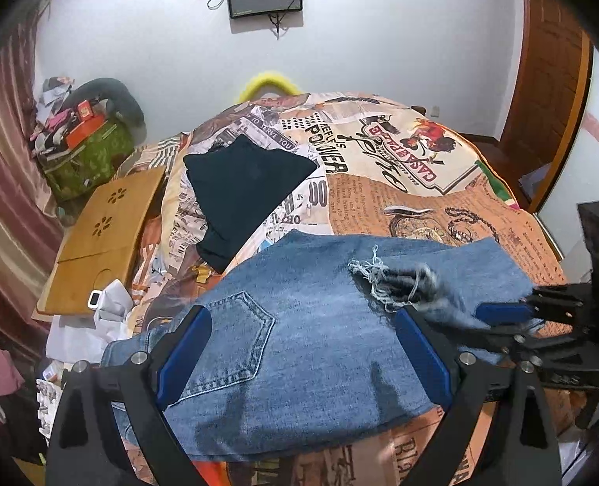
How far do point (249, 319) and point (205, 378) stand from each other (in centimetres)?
7.5

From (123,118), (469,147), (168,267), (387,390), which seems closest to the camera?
(387,390)

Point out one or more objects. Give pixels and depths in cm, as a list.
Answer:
- wooden lap tray (103, 233): 49.0 cm
- jeans (322, 342): 19.4 cm
- dark folded garment (247, 194): 46.2 cm
- bed (439, 209): 42.4 cm

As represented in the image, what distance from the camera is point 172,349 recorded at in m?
0.07

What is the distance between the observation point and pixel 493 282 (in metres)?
0.24

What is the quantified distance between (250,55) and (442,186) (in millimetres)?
1316

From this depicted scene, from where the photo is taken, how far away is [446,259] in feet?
0.92

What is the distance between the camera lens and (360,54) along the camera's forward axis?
3.726 ft

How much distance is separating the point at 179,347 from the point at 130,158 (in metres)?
1.11

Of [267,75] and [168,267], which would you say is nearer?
[168,267]

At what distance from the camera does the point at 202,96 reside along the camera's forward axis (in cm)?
122.0

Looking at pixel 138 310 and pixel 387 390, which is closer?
pixel 387 390

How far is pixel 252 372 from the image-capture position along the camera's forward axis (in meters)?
0.18

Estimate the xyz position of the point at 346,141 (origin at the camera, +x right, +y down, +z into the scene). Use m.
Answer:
(0.108, -0.232, 0.509)

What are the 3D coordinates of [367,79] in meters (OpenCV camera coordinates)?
(0.449, -1.093, 1.279)

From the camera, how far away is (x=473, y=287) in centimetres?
23.4

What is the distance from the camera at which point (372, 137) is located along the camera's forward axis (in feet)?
1.91

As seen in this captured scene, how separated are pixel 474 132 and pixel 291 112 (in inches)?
80.43
